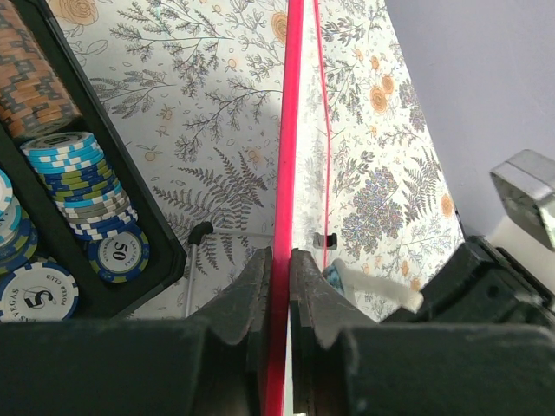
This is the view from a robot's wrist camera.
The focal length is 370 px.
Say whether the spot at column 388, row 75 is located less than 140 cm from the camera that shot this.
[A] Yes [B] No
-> A
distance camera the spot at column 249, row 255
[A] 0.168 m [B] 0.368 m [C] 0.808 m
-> B
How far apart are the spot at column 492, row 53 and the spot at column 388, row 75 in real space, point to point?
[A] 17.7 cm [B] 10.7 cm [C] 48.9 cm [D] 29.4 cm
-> A
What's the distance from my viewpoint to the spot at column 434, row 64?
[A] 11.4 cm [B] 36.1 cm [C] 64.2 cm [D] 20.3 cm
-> C
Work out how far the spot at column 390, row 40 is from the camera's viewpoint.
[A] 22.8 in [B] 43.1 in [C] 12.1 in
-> A
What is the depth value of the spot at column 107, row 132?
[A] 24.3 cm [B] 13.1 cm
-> A
